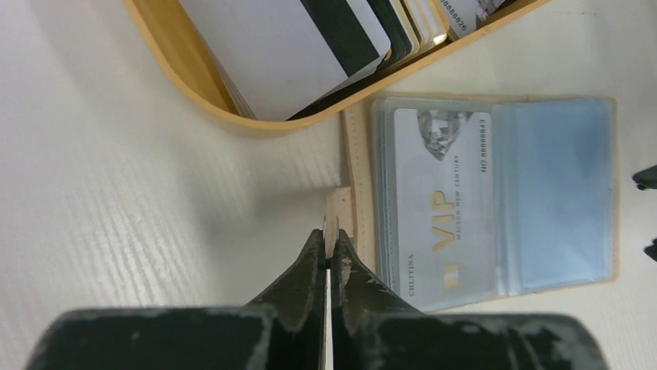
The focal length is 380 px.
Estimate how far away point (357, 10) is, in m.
0.12
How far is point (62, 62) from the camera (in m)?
0.14
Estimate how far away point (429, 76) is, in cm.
18.2
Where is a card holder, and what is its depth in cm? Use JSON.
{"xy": [562, 190], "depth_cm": 20.2}
